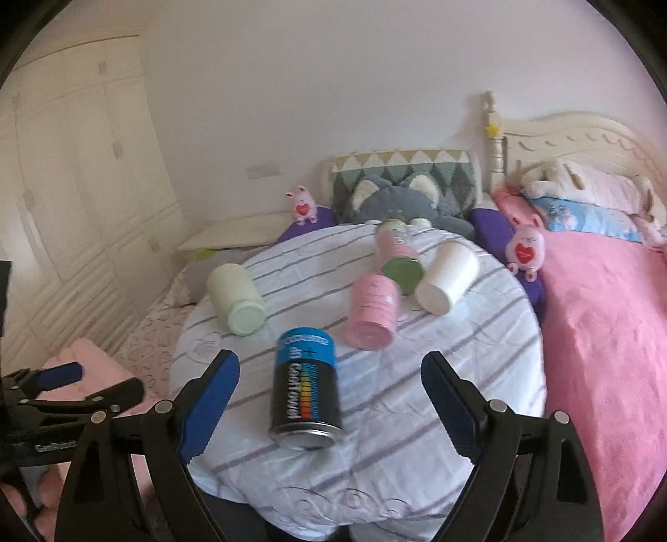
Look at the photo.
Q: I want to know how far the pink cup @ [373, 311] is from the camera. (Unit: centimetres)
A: 27.2 centimetres
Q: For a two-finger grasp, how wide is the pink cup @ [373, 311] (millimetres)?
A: 55 millimetres
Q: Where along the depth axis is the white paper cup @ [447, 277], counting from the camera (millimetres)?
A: 291 millimetres
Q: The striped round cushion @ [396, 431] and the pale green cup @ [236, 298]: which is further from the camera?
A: the pale green cup
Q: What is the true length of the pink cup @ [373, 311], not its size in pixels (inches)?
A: 3.6 inches
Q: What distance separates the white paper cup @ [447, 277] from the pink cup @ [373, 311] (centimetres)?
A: 10.5 centimetres
